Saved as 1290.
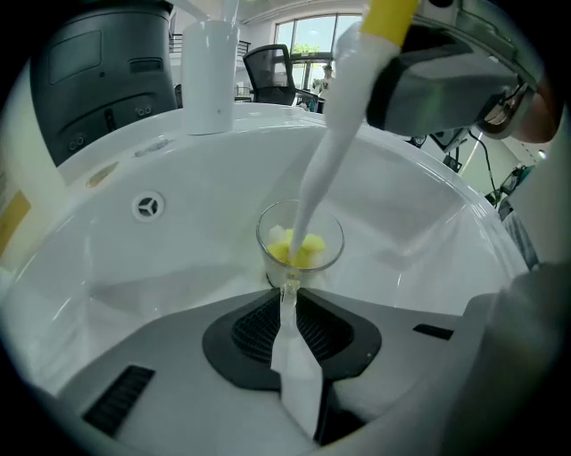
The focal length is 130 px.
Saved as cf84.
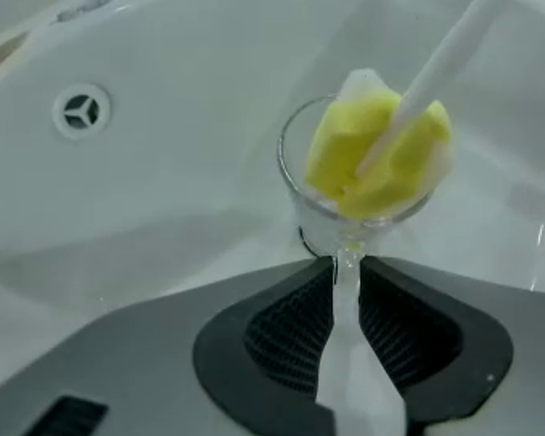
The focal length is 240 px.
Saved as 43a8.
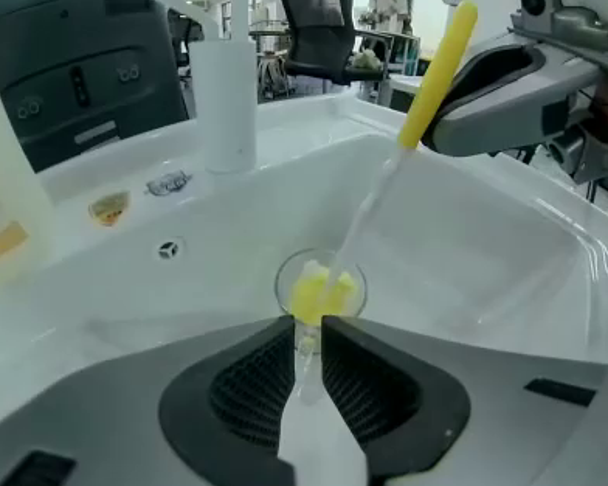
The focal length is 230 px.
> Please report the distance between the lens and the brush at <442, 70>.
about 80 mm
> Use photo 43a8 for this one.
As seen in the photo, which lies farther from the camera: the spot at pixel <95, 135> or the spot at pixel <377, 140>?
the spot at pixel <95, 135>
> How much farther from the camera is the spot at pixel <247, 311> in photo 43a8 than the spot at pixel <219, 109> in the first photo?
180 mm
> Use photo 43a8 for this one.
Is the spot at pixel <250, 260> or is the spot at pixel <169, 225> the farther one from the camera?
the spot at pixel <250, 260>
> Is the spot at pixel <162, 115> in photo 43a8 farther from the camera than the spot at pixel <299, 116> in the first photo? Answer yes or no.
yes
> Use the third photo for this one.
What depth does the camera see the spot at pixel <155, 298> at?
about 205 mm
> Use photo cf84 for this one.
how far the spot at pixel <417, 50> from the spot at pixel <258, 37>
about 171 mm
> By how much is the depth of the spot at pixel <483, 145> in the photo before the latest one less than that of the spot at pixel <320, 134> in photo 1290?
43 mm
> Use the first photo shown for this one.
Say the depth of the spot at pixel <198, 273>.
about 149 mm
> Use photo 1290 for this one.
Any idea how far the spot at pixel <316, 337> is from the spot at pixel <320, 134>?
about 294 mm
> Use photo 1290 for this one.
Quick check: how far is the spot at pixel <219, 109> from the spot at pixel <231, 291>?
about 211 mm
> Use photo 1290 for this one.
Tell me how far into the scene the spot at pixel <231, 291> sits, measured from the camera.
about 164 mm
